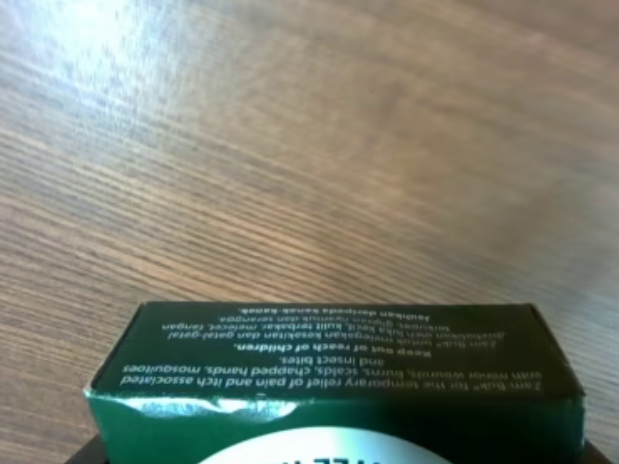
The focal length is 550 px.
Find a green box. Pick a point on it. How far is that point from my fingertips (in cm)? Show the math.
Where the fingertips would meet: at (337, 428), depth ≈ 9.5 cm
Green box: at (300, 417), depth ≈ 6.4 cm
Forward = object depth − fingertip depth = 6.4 − 9.5 = -3.1 cm
Right of the fingertips ≈ -0.4 cm
Down from the fingertips ≈ -1.2 cm
Straight-line distance = √(forward² + right² + down²) = √((-3.1)² + (-0.4)² + (-1.2)²) = 3.3 cm
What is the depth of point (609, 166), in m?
0.207
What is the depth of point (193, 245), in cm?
20.0
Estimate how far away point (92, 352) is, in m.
0.205
